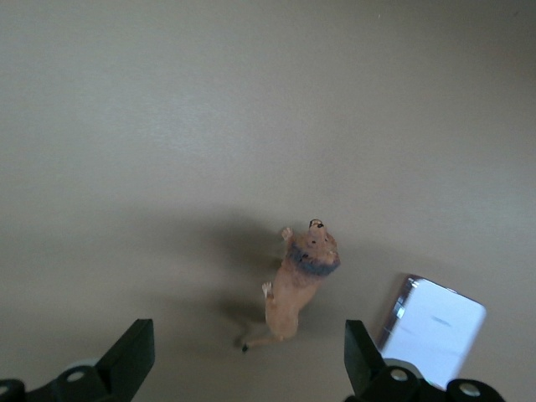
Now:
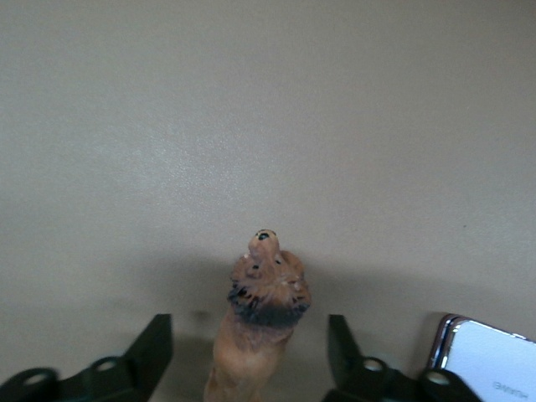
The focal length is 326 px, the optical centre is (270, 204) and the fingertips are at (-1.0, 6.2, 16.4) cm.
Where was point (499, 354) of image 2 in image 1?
[438, 300]
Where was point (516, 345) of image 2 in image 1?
[448, 295]
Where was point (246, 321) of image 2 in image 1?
[306, 271]
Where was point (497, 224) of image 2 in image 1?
[451, 219]
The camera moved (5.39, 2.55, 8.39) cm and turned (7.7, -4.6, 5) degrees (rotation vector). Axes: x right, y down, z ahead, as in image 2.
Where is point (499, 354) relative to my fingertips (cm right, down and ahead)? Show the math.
Same point in image 1: (438, 300)
Lens distortion: small
Corrected for the turn = (438, 300) rotated by (-7.7, 4.6, -5) degrees = (493, 338)
Shift in y = 338 - 354 = -16 px
Pixels from centre = 338 - 204 = 134 px
Depth = (focal length · move down - pixels from centre · move ahead) / shift = (326 · 2.55 - 134 · 8.39) / (-16) = (831.3 - 1124.26) / (-16) = -292.96 / (-16) = 18.3 cm
Right of the camera ≈ 13.0 cm
Down from the camera ≈ 8.5 cm
From the fingertips = (right, down, depth) - fingertips = (13.0, 8.5, 18.3) - (-1.0, 6.2, 16.4) = (14.0, 2.3, 1.9) cm
Would the fingertips close on that exact spot? no
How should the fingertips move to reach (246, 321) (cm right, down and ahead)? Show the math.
Same point in image 1: (306, 271)
Lens distortion: small
Corrected for the turn = (306, 271) rotated by (-7.7, 4.6, -5) degrees = (343, 315)
Shift in x = 343 - 246 = 97 px
Pixels from centre = 343 - 270 = 73 px
Depth = (focal length · move right - pixels from centre · move ahead) / shift = (326 · 5.39 - 73 · 8.39) / 97 = (1757.14 - 612.47) / 97 = 1144.67 / 97 = 11.8 cm
Right of the camera = (x - centre x) · depth / focal length = (246 - 270) · 11.8 / 326 = -0.9 cm
Down from the camera = (y - centre y) · depth / focal length = (321 - 204) · 11.8 / 326 = 4.2 cm
From the fingertips = (right, down, depth) - fingertips = (-0.9, 4.2, 11.8) - (-1.0, 6.2, 16.4) = (0.1, -2.0, -4.6) cm
Would the fingertips close on that exact spot? no
